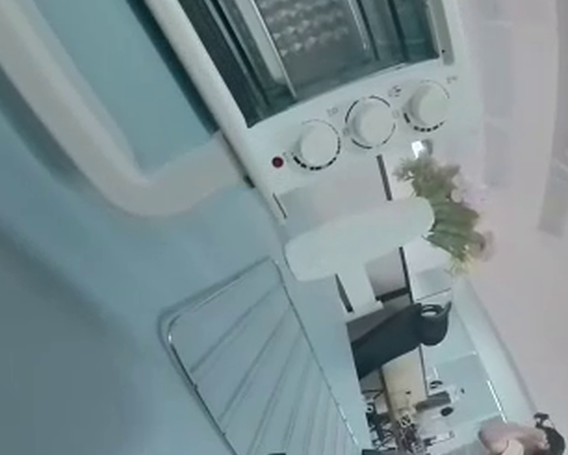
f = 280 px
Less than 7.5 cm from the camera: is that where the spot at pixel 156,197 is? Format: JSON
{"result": false}
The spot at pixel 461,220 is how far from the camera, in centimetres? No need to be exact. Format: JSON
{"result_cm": 34}
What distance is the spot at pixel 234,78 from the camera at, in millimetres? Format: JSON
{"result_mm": 299}
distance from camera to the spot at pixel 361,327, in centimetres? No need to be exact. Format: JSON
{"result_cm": 104}
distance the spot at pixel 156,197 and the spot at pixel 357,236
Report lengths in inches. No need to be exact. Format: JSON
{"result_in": 10}
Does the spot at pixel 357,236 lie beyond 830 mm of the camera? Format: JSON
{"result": false}
